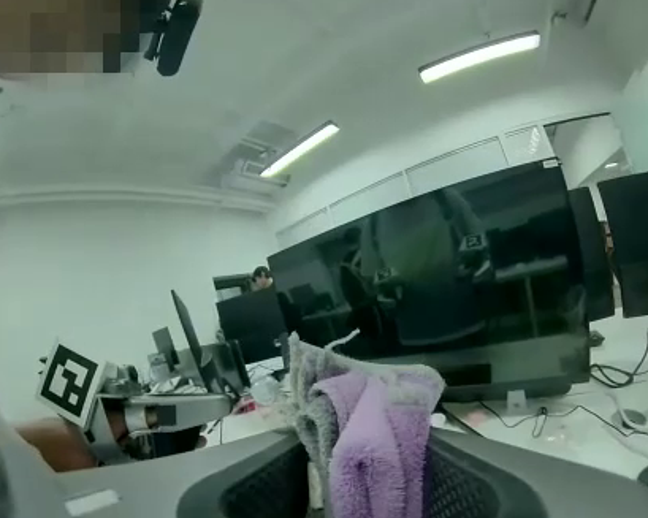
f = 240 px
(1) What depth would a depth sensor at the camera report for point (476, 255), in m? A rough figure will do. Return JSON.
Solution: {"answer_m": 0.3}
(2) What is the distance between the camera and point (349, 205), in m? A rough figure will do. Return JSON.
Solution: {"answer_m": 3.6}
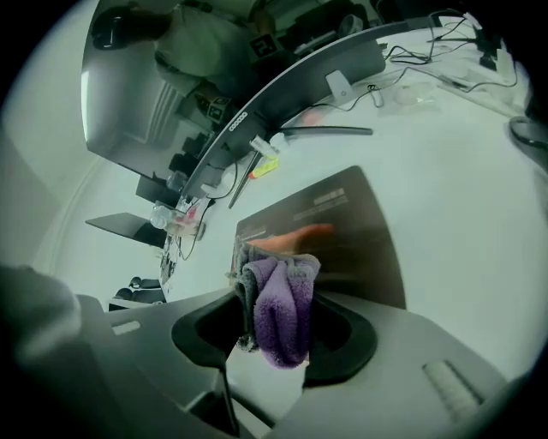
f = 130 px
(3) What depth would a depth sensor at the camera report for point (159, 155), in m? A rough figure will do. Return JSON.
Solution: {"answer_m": 2.7}
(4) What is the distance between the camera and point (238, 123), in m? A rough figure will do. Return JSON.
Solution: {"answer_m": 0.2}
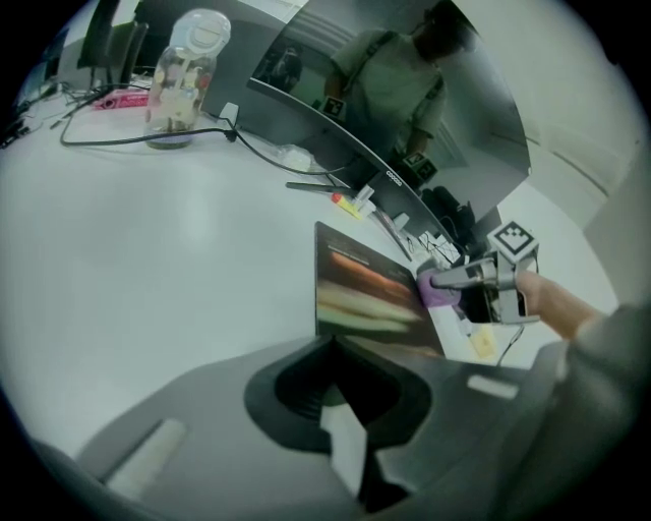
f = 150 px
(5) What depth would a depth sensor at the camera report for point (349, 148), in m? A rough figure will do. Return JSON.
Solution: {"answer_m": 0.3}
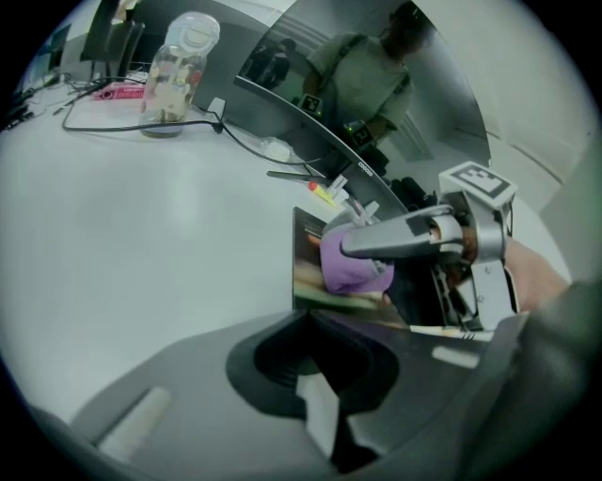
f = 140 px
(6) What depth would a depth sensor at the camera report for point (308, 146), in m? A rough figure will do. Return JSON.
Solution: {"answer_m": 0.3}
